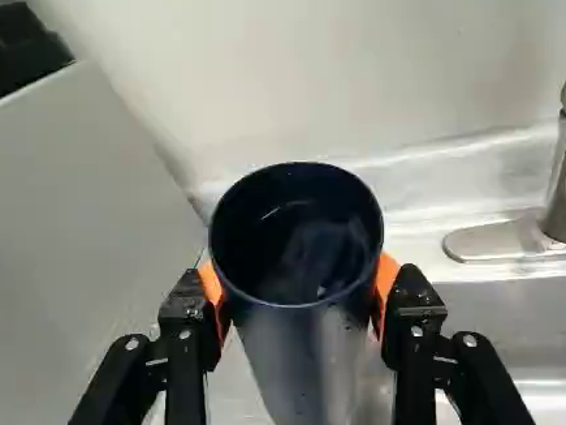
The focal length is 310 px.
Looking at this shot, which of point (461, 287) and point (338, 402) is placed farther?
point (461, 287)

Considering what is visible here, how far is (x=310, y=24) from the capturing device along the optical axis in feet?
1.145

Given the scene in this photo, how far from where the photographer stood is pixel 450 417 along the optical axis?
429mm

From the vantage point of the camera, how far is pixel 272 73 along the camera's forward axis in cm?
39.7

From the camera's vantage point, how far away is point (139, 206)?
15.65 inches

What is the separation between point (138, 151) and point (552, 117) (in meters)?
0.520

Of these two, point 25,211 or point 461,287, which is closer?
point 25,211

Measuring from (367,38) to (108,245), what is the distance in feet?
1.229

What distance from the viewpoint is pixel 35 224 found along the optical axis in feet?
0.942

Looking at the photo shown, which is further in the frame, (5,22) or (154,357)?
(5,22)

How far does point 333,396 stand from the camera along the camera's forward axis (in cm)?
15.5

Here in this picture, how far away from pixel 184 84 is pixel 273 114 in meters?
0.131

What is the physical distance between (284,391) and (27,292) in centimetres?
25.5

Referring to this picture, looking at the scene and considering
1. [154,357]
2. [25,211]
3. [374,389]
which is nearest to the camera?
[154,357]

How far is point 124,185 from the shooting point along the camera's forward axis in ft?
1.241

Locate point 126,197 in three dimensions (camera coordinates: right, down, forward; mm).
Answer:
(-186, -19, 380)

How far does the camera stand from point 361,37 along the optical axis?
1.139 feet

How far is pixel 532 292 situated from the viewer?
34.4 centimetres

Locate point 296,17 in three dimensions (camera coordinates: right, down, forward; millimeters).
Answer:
(15, -225, 348)

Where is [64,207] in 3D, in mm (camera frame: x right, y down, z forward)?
(-212, -5, 311)

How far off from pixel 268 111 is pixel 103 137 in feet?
0.677

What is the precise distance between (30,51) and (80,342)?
28.8 cm

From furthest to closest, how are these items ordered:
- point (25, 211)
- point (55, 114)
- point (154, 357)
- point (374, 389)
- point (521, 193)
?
point (374, 389)
point (521, 193)
point (55, 114)
point (25, 211)
point (154, 357)
